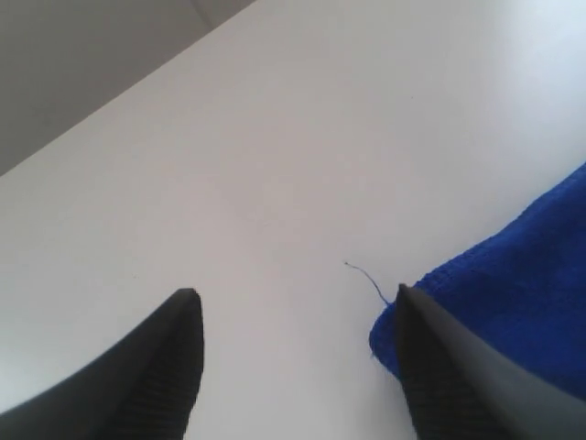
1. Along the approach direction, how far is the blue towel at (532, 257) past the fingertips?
Roughly 0.078 m ahead of the tips.
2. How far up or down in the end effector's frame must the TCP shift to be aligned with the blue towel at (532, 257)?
Move 0.022 m down.
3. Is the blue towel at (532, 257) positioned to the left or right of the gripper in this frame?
Right, as far as I can tell.
